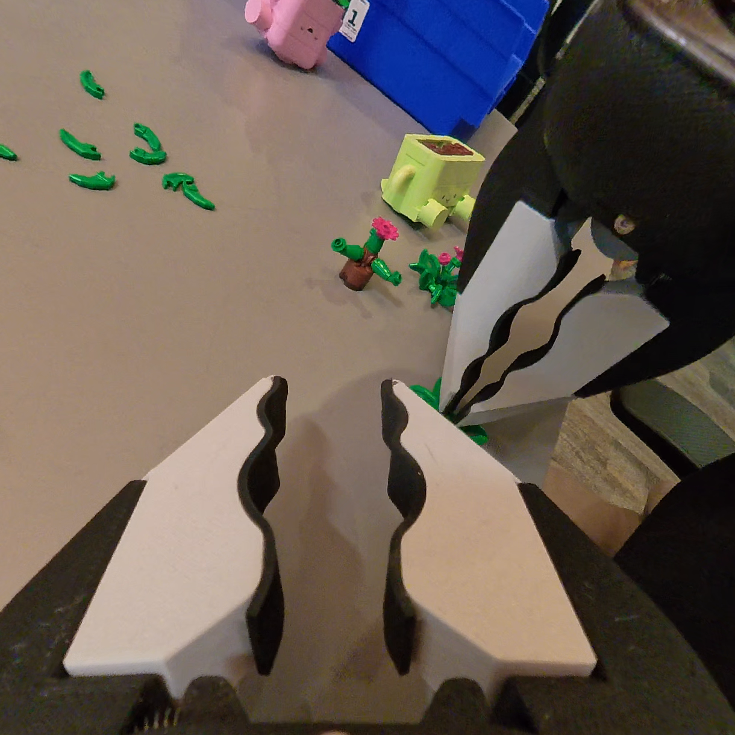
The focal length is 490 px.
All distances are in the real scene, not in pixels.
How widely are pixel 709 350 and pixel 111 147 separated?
0.266 meters

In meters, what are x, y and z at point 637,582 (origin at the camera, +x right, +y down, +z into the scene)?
(0.134, 0.110, 0.236)

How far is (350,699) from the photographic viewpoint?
0.465 feet

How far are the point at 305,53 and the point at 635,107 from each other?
1.291 ft

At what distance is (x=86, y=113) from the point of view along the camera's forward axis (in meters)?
0.252

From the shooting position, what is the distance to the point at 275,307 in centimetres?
23.6

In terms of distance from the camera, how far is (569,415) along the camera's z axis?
5.349ft

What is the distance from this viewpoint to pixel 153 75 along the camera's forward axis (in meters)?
0.303

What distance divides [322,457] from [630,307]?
0.121m

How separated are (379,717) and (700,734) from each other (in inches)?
4.73

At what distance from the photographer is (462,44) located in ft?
1.425

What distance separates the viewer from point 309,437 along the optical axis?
19.9 cm

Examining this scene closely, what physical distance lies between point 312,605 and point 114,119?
0.255 m

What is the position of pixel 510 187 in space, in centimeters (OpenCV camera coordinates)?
(4.7, -5.7, 17.4)

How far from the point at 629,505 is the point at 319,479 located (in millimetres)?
1603

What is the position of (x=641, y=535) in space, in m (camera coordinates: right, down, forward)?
(0.152, 0.097, 0.268)

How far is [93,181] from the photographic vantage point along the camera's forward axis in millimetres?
221

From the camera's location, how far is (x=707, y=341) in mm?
157
